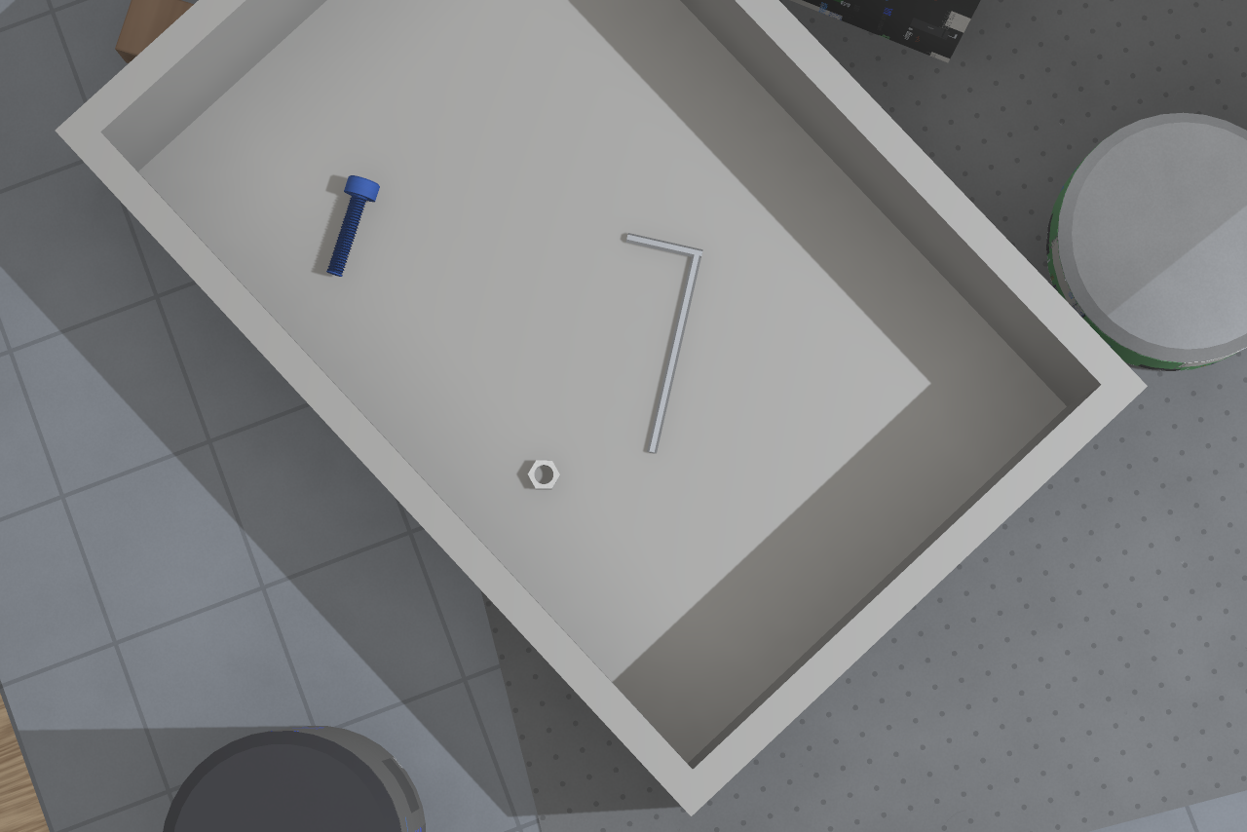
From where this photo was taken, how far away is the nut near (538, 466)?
39 in

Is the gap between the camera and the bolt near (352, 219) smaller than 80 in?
yep

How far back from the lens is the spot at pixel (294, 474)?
39 in

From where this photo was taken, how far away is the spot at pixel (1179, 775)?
39 in

